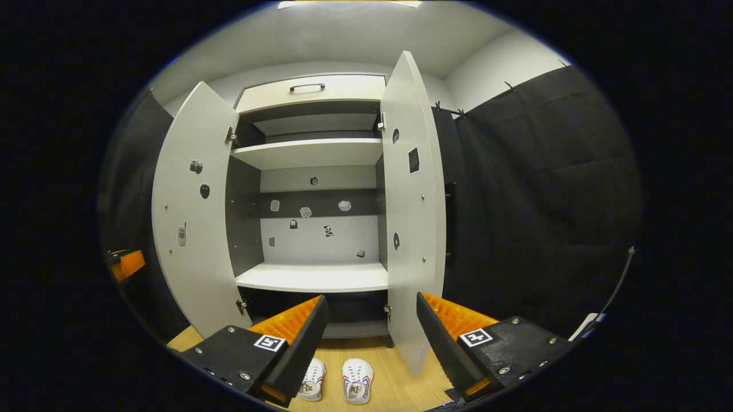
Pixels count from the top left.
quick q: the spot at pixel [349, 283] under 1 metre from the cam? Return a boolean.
True
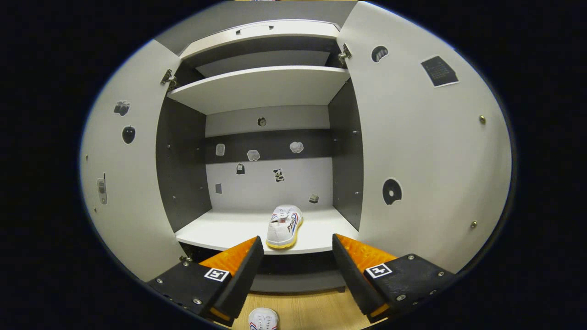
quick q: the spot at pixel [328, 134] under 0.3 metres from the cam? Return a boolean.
False
